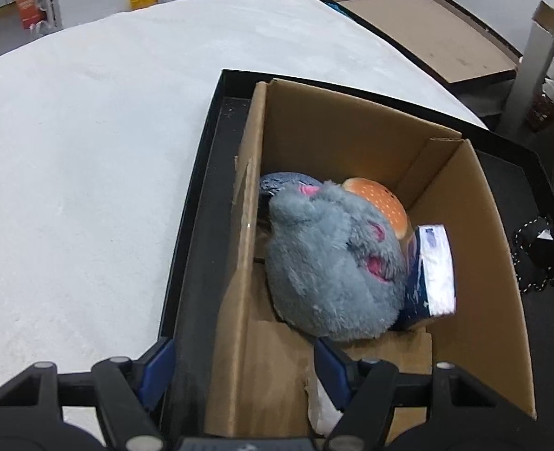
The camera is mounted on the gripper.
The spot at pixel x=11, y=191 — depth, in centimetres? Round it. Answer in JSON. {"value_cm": 24}
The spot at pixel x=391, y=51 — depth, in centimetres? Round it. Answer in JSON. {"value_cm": 47}
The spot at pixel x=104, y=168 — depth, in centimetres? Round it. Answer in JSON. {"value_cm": 27}
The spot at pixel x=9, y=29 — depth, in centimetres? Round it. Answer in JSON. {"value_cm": 127}
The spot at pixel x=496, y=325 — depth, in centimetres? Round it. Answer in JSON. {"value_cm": 16}
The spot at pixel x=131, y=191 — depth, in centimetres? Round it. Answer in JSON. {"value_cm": 26}
